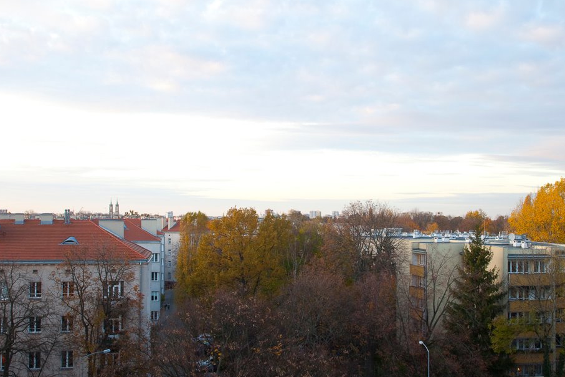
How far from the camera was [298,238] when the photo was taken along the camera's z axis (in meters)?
62.3

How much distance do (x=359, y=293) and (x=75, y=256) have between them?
18.2m

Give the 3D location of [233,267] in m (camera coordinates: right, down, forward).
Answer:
(-3.94, 6.35, 45.35)

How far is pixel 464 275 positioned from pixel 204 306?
16.9m

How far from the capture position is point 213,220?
4873 centimetres

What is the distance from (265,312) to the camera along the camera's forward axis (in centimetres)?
2917

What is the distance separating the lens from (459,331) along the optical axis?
1392 inches

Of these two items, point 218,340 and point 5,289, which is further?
point 5,289

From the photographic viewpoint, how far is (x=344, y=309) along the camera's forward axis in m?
34.8

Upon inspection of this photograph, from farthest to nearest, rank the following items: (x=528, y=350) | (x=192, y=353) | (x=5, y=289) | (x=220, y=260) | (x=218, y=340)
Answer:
(x=220, y=260), (x=528, y=350), (x=5, y=289), (x=218, y=340), (x=192, y=353)

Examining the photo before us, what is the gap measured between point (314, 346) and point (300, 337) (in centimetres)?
110

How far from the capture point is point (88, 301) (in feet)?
93.1

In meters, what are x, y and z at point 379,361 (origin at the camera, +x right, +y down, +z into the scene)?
(6.59, 11.72, 38.11)

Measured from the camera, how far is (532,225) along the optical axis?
52969 millimetres

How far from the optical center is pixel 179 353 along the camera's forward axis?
65.2ft

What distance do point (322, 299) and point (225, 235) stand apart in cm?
1455

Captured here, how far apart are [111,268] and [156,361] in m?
10.8

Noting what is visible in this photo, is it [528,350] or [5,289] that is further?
[528,350]

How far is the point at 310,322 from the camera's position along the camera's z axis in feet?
110

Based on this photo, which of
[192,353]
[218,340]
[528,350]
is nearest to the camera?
[192,353]

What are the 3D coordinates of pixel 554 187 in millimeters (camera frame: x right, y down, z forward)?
(25412, -98, 52835)

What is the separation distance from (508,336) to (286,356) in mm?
17971
